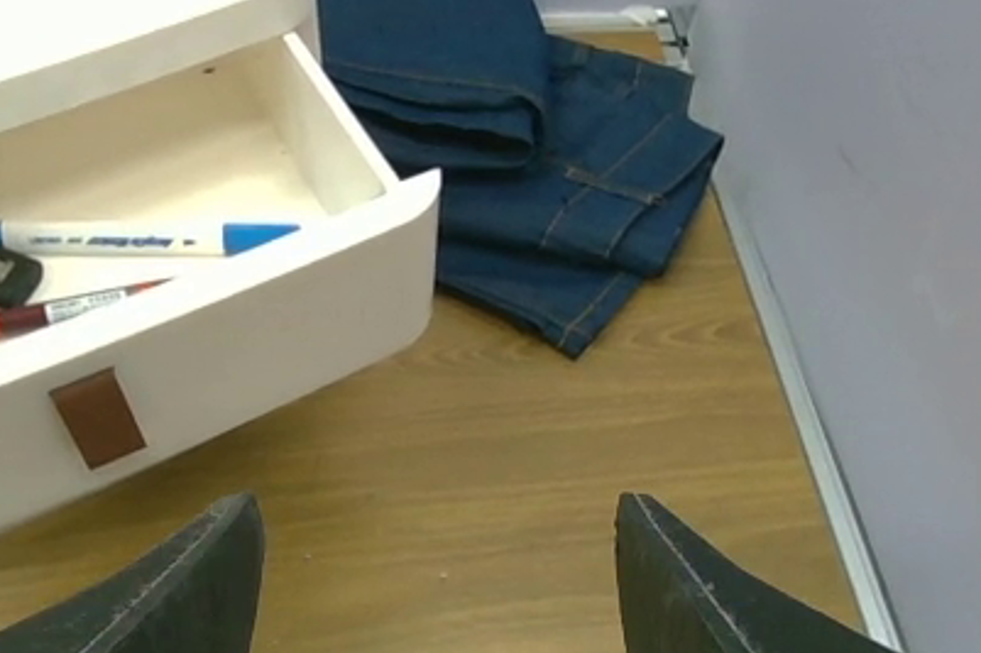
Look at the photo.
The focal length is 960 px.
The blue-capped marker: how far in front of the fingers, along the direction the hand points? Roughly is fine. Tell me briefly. 212 millimetres more.
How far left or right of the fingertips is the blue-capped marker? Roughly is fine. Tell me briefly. Estimate: 146 millimetres left.
